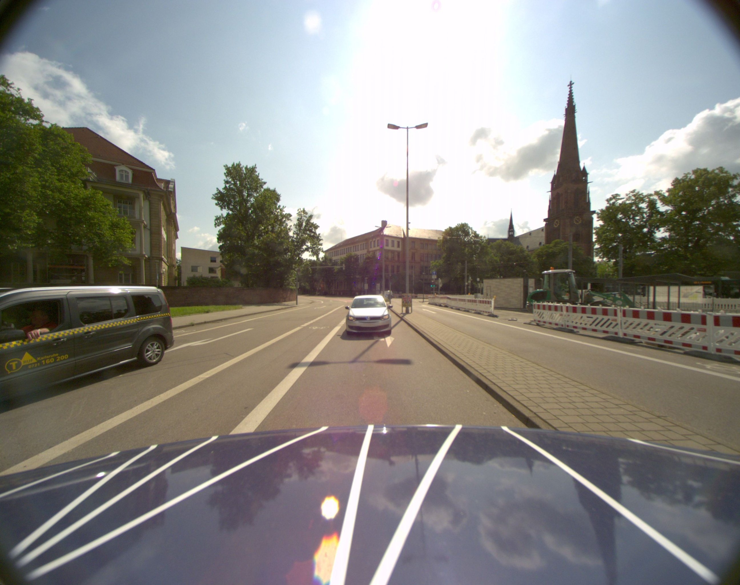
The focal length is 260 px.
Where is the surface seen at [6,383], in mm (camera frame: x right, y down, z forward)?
(-5053, 1213, 3603)

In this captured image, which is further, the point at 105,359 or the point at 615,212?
the point at 615,212

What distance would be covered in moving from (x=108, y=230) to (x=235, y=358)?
27217 millimetres

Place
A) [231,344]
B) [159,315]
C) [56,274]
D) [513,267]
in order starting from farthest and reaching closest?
[513,267] > [56,274] > [231,344] > [159,315]

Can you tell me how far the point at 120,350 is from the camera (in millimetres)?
5133

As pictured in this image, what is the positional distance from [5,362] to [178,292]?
28.4 metres

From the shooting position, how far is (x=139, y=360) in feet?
18.2

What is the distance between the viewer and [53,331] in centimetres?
448

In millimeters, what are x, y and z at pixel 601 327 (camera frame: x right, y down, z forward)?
(10471, 1443, 11805)

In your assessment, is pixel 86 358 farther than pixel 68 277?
No

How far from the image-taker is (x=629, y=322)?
7.99 metres

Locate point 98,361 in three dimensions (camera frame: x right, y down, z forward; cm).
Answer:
(-499, 121, 476)

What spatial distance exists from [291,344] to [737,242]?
6320 cm

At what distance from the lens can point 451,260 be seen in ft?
228

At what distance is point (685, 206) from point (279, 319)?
6252 centimetres

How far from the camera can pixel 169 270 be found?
45263mm

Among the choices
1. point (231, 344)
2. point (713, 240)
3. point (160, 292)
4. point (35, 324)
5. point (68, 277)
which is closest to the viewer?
point (35, 324)

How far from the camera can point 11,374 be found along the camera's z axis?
3.63 metres

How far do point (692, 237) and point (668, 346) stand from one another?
5297 cm

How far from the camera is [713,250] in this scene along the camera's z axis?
1469 inches

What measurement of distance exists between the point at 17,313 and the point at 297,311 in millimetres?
20166

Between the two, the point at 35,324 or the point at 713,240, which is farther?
the point at 713,240

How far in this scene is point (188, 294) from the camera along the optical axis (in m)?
28.1
